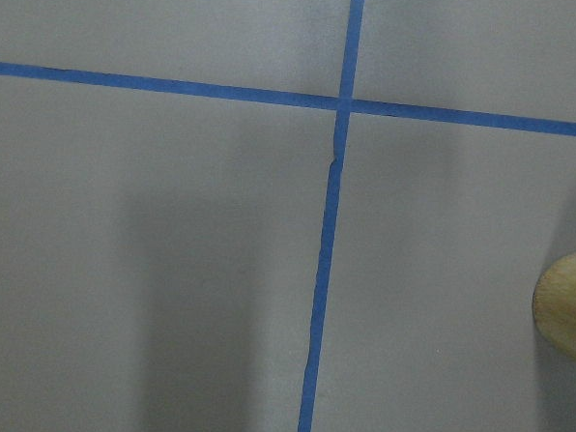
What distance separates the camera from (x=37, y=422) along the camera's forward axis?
35.6 cm

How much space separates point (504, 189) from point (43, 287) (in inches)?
14.45

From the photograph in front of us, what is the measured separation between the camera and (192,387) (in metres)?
0.35

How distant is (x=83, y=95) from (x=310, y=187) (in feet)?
0.64

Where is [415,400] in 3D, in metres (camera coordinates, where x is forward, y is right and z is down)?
(0.343, 0.098, 0.142)

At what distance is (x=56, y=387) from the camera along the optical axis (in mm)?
355

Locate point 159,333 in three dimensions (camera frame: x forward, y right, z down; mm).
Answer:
(351, -101, 93)

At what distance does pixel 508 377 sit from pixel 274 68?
297 millimetres

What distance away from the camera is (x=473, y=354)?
1.118 feet

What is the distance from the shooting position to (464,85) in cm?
34.0

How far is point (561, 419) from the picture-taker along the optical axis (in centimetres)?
33.8

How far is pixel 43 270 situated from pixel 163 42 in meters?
0.20

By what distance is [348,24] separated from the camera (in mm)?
344

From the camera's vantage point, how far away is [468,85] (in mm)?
340

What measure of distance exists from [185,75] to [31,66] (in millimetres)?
124

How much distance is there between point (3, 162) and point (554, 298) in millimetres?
429

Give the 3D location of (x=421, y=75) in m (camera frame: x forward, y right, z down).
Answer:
(0.341, 0.102, -0.107)

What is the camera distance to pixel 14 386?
0.36 metres
